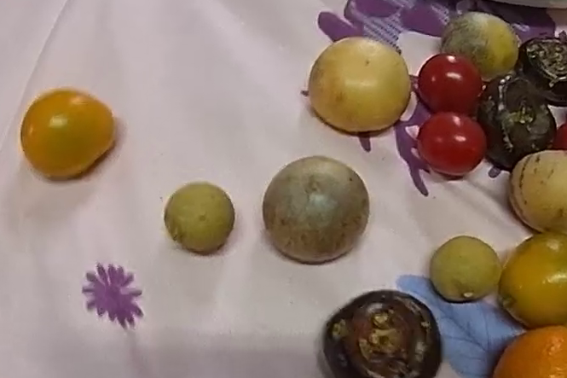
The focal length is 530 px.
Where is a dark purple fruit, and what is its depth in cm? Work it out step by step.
Location: (381, 346)
Opposite edges: (321, 348), (442, 348)
Span in pixels = 442 − 321 = 121 px
Real span ≈ 4.3 cm
Depth = focal length × real span ÷ span in pixels = 530 × 4.3 ÷ 121 = 18.8 cm
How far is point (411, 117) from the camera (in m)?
0.24
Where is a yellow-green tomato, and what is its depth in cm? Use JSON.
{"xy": [547, 278], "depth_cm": 18.5}
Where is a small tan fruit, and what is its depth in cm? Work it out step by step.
Location: (465, 268)
Opposite edges: (427, 269), (501, 269)
Span in pixels = 501 − 427 = 74 px
Real span ≈ 2.9 cm
Depth = focal length × real span ÷ span in pixels = 530 × 2.9 ÷ 74 = 20.8 cm
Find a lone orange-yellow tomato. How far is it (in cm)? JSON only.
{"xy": [66, 133], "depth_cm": 19.1}
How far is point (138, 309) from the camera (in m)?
0.19
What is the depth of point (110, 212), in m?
0.21
